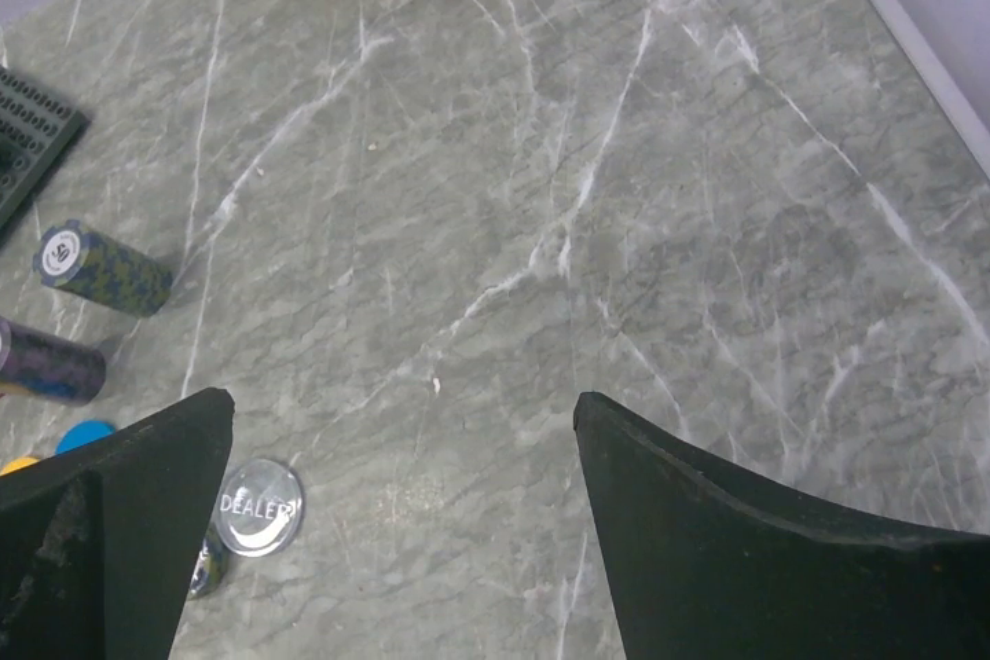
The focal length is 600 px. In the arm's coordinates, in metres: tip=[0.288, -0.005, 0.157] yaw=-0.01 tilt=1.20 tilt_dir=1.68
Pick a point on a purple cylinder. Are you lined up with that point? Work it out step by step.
Purple cylinder: pixel (13, 360)
Where the gripper would land, going straight down: (512, 458)
Offset right in the image: about -0.255 m
Offset up in the image: about 0.052 m
Image right, in the arm's axes = (cos(yaw), sin(yaw)) = (cos(-0.01), sin(-0.01)) = (1.000, -0.010)
Image up, in the arm's axes = (-sin(yaw), cos(yaw)) = (0.010, 1.000)
Move = offset right * image right + offset up * image up = -0.255 * (1.000, -0.010) + 0.052 * (0.010, 1.000) = (-0.254, 0.055) m
Goal = tip + move = (0.288, -0.005) + (-0.254, 0.055) = (0.034, 0.050) m
Length of the move = sqrt((-0.254)^2 + 0.055^2) = 0.260 m
Lined up (within 0.02 m)? 0.260 >= 0.02, so no
